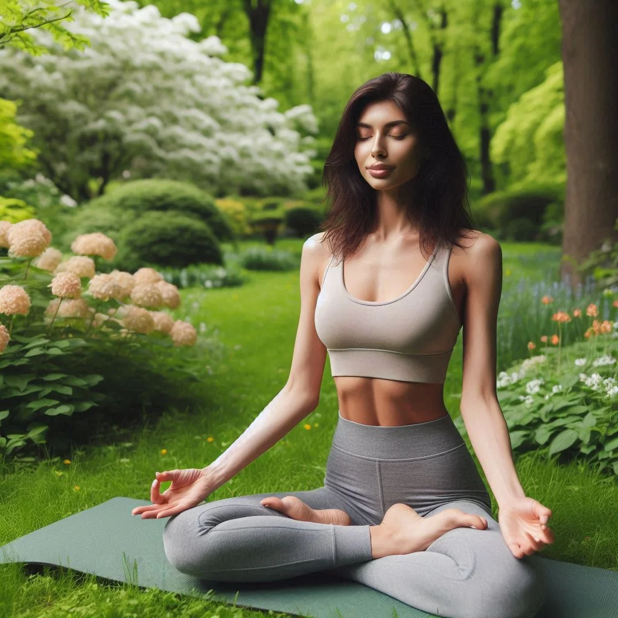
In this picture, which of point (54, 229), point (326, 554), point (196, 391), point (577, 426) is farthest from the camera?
point (54, 229)

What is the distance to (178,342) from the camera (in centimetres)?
439

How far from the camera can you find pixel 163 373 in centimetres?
474

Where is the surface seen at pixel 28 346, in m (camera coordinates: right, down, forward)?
(-1.43, 0.19, 3.68)

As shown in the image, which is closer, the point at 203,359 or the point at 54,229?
the point at 203,359

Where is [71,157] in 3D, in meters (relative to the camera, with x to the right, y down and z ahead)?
(-4.05, -2.58, 12.32)

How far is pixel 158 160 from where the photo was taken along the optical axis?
43.0ft

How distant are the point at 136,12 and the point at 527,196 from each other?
988 cm

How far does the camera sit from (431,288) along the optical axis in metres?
2.27

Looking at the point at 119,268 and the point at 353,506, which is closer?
the point at 353,506

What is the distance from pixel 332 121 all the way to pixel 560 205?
1333 cm

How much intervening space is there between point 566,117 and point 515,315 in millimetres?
2322

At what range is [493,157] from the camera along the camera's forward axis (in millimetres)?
17391

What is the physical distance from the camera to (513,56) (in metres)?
16.2

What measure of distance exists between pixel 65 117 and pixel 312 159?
15195 millimetres

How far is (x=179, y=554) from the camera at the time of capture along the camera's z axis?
7.26ft

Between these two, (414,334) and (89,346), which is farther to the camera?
(89,346)

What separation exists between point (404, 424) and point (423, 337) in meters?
0.31

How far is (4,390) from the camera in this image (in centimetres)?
370

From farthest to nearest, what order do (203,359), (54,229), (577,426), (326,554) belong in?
(54,229)
(203,359)
(577,426)
(326,554)

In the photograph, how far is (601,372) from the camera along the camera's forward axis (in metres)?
3.91

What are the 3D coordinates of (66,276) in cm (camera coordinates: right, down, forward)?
(-125, -17, 370)

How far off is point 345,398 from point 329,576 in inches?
22.9
